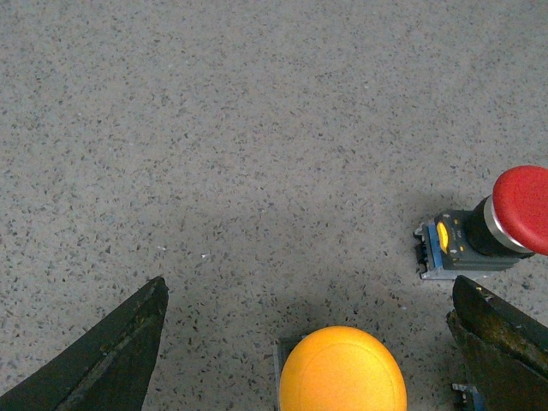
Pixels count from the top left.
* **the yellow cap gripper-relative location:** Right: 0.01 m, down: 0.02 m, back: 0.02 m.
